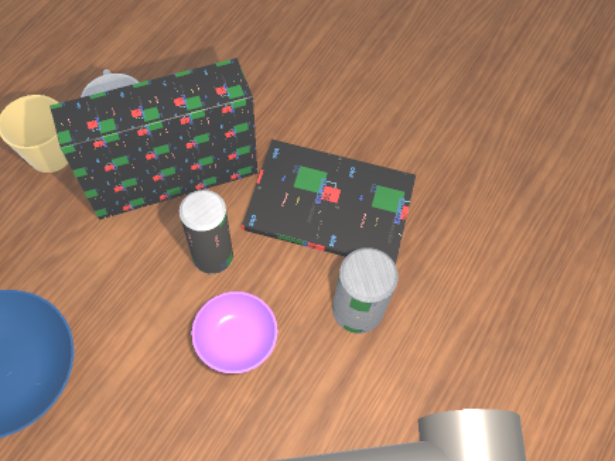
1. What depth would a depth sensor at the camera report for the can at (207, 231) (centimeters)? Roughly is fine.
74 cm.
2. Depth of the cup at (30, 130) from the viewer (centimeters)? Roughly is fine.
91 cm.
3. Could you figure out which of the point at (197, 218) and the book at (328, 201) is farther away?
The book at (328, 201).
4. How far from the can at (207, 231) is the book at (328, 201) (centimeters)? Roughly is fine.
21 cm.
